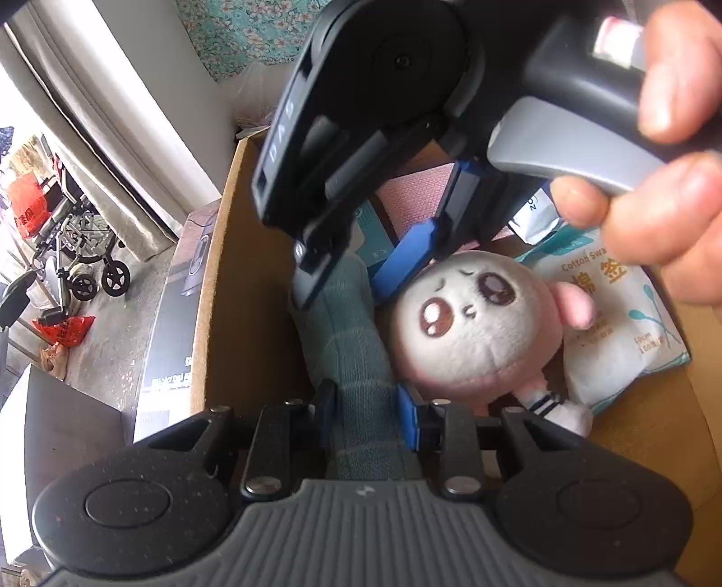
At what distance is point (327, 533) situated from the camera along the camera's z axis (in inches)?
1.89

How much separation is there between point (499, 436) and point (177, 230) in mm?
1592

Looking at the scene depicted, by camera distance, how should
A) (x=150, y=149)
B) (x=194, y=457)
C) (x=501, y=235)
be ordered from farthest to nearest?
(x=150, y=149) → (x=501, y=235) → (x=194, y=457)

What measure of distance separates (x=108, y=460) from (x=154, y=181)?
150.6 centimetres

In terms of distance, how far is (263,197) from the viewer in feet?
0.358

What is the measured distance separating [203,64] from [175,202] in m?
0.762

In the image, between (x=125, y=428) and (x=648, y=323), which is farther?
(x=125, y=428)

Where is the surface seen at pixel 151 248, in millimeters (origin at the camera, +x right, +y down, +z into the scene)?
(-1023, -291, 1371)

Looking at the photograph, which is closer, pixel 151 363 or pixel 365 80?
pixel 365 80

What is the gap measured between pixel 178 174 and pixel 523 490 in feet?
5.058

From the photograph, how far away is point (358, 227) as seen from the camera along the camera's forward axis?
0.295 meters

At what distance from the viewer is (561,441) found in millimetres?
73

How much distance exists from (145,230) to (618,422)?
65.49 inches

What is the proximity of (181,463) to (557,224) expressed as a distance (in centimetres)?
27.3

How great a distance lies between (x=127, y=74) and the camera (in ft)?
2.536

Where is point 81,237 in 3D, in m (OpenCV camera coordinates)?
(-1.297, -0.327, 1.111)

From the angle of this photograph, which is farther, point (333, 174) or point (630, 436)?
point (630, 436)

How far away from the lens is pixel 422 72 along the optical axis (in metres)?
0.081

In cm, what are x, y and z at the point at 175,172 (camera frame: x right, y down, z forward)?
(-80.6, -58.3, 119.2)

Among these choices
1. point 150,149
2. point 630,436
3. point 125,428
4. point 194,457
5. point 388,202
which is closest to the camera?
point 194,457

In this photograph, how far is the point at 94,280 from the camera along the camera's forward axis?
4.865 ft

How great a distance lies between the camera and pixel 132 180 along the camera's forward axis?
107.4 centimetres

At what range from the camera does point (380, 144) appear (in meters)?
0.101
